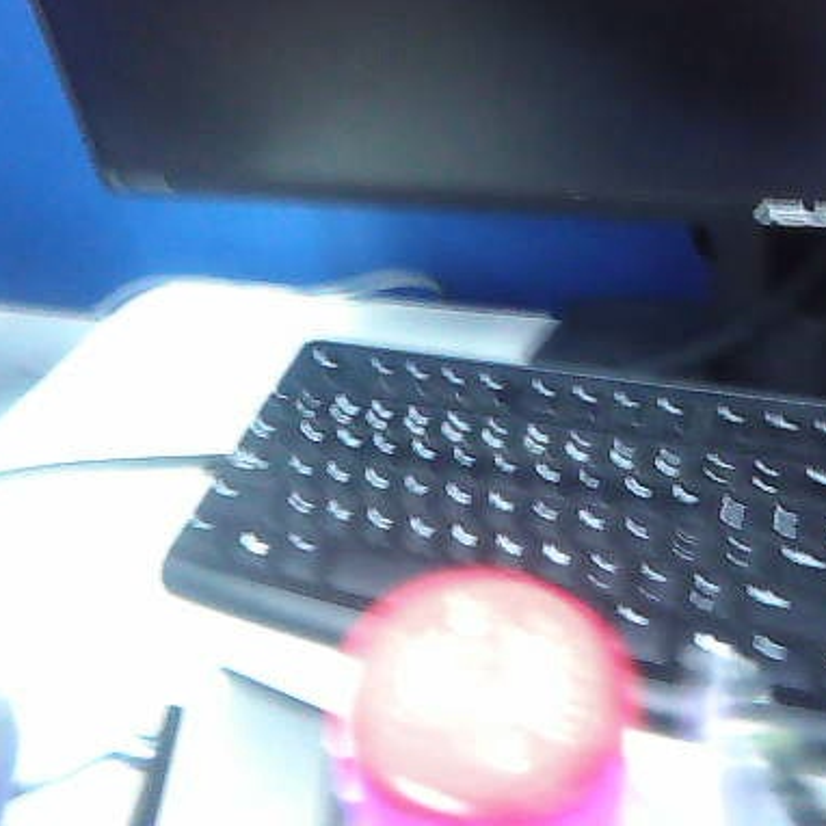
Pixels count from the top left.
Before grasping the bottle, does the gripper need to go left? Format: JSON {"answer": false}
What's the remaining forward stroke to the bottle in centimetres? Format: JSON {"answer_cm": 0.5}
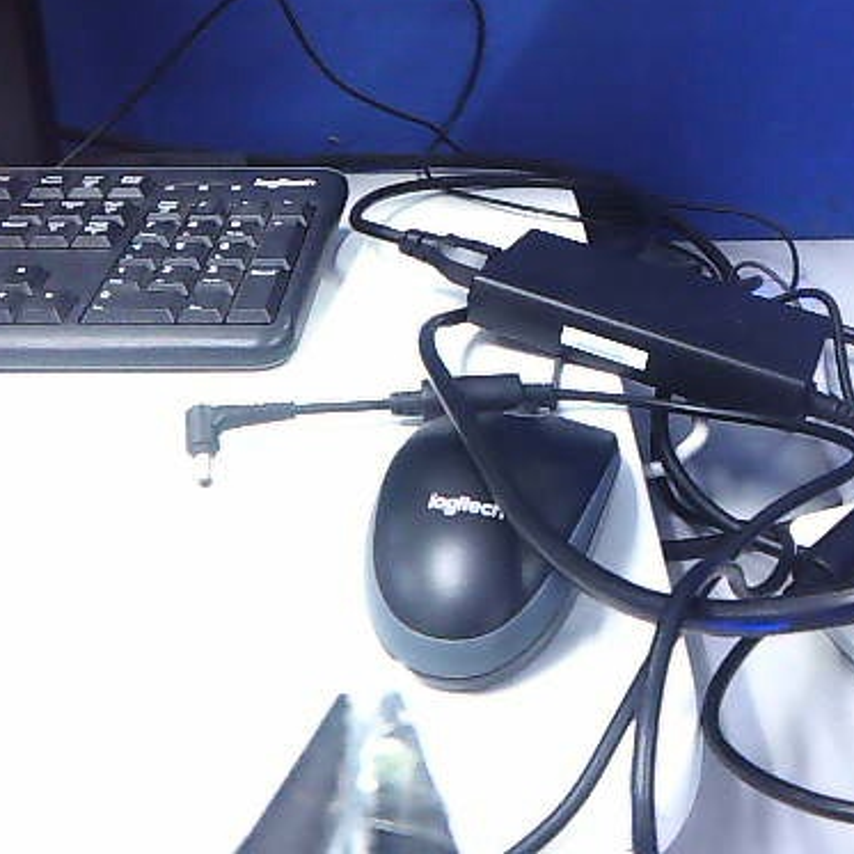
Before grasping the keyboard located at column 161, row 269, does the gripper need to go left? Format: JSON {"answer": true}
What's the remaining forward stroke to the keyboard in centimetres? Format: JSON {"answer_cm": 31.5}
